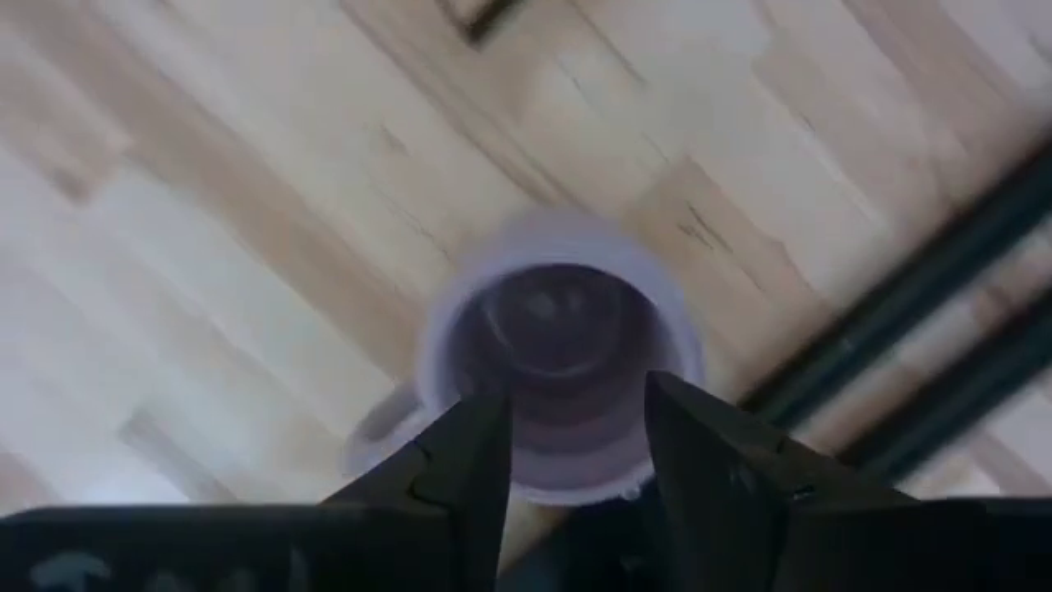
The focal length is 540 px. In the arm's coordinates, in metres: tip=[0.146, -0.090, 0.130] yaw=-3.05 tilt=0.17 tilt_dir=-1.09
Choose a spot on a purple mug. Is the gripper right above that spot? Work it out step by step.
Purple mug: pixel (561, 318)
Spot straight below the gripper: (570, 284)
Offset right in the image: about -0.003 m
Offset up in the image: about -0.015 m
Image right, in the arm's axes = (cos(yaw), sin(yaw)) = (cos(-3.05), sin(-3.05)) = (-0.996, -0.091)
Image up, in the arm's axes = (-sin(yaw), cos(yaw)) = (0.091, -0.996)
Move = offset right * image right + offset up * image up = -0.003 * (-0.996, -0.091) + (-0.015) * (0.091, -0.996) = (0.002, 0.015) m
New position = tip + move = (0.146, -0.090) + (0.002, 0.015) = (0.148, -0.075) m
Distance to move = sqrt(0.002^2 + 0.015^2) = 0.015 m
Lined up (within 0.02 m)? 0.015 < 0.02, so yes
